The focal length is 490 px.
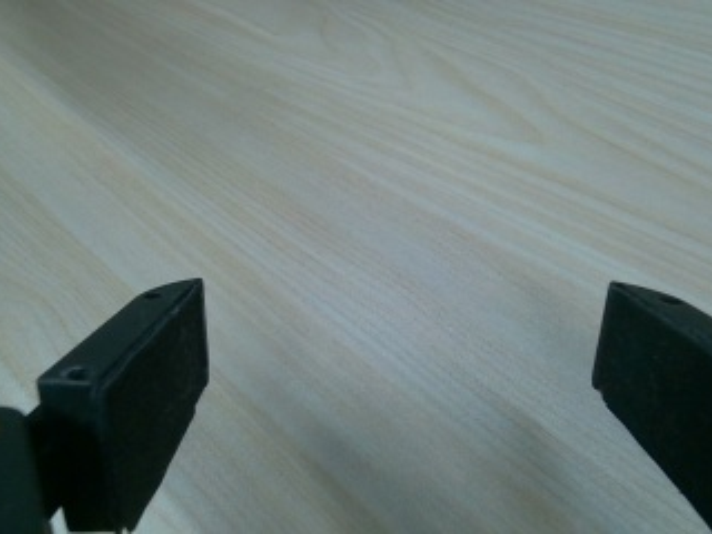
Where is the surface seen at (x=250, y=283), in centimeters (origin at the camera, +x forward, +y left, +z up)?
(14.9, 3.3, -0.5)

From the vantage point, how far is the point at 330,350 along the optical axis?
13.6 centimetres

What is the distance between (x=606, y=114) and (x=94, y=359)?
185 millimetres

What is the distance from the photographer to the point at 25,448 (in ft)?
0.177

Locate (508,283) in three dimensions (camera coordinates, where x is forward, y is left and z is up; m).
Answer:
(0.143, -0.045, -0.005)

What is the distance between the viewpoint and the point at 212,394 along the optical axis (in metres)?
0.131

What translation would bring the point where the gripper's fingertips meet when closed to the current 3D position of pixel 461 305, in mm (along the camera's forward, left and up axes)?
(28, -22, -5)

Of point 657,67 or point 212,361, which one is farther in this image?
point 657,67

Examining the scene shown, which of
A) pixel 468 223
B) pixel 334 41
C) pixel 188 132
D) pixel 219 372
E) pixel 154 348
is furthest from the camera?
pixel 334 41

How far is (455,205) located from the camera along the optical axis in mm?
160

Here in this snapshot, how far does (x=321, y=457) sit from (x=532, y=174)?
0.114m

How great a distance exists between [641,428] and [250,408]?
0.297 ft

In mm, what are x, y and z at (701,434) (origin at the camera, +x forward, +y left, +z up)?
(68, -49, -24)

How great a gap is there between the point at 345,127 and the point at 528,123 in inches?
2.67

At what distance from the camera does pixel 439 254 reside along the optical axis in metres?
0.151

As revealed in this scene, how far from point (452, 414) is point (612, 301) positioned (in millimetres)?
54

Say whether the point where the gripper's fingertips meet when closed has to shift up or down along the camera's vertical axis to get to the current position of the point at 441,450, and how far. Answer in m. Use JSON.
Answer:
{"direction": "down", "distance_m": 0.039}

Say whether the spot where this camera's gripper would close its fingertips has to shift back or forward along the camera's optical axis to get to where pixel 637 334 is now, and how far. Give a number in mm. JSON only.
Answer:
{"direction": "back", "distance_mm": 32}

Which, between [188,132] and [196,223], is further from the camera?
[188,132]

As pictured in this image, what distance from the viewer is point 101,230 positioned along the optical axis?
16.5cm

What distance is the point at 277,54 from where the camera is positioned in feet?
0.697

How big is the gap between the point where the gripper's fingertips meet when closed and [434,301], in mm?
33

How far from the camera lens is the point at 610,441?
0.118 metres

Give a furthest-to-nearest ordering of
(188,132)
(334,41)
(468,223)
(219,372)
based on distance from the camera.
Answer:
(334,41)
(188,132)
(468,223)
(219,372)

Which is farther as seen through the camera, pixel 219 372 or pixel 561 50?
pixel 561 50

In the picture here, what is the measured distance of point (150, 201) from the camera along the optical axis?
0.171 m

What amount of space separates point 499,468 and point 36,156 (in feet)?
0.650
